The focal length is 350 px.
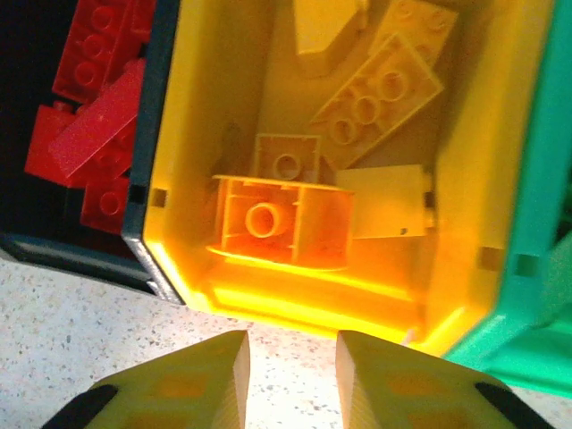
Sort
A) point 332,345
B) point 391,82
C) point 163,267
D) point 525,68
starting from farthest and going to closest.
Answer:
point 332,345
point 391,82
point 163,267
point 525,68

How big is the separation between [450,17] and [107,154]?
0.564 feet

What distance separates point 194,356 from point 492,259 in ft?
0.30

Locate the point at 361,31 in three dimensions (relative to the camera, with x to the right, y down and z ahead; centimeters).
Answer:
(3.7, -9.4, 17.4)

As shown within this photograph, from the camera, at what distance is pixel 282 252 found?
0.13m

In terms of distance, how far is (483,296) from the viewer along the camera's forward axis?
0.11 meters

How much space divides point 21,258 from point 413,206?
0.21m

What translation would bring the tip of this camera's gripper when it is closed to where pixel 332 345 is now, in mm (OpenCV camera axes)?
(24, 38, 105)

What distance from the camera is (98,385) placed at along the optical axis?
6.4 cm

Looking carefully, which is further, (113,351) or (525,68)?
(113,351)

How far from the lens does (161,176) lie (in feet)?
0.42

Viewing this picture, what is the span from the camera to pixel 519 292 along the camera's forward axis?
0.344 feet

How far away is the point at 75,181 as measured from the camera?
7.38 inches

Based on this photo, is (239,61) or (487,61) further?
(239,61)

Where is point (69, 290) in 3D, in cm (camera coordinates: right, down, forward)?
(-14.6, 4.9, 23.2)

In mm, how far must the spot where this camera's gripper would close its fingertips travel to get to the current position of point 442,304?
67

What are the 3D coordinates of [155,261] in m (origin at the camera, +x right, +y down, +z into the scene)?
(-0.054, 0.018, 0.144)

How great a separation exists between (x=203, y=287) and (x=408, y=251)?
0.11 m

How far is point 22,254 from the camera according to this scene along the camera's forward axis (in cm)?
19.5

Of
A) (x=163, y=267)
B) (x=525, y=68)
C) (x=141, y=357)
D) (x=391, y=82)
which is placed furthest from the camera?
(x=141, y=357)

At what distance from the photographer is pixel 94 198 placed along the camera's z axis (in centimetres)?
19.7

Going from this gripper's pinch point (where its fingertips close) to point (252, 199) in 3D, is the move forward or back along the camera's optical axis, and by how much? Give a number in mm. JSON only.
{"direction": "forward", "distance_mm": 46}

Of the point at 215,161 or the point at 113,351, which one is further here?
the point at 113,351

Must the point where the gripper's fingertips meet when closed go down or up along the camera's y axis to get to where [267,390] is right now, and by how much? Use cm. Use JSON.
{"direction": "down", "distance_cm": 6.8}

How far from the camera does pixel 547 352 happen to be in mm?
136

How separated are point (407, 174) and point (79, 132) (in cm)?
15.1
